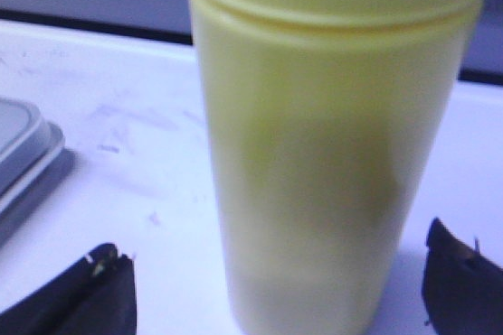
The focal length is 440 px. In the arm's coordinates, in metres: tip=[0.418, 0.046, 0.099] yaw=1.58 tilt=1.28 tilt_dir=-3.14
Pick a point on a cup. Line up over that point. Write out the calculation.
Cup: pixel (330, 42)
Spot straight below the gripper: (278, 271)
Offset right in the image ≈ 0.009 m
Offset up in the image ≈ 0.003 m
Image right, in the arm's axes = (cos(yaw), sin(yaw)) = (cos(1.58), sin(1.58)) = (-0.009, 1.000)
Image up, in the arm's axes = (-sin(yaw), cos(yaw)) = (-1.000, -0.009)
Move = offset right × image right + offset up × image up = 0.009 × (-0.009, 1.000) + 0.003 × (-1.000, -0.009) = (-0.003, 0.009) m
Target = tip + move = (0.418, 0.046) + (-0.003, 0.009) = (0.415, 0.055) m
Length of the move = √((-0.003)² + 0.009²) = 0.009 m
Lined up before moving (within 0.02 m)? 0.009 < 0.02, so yes
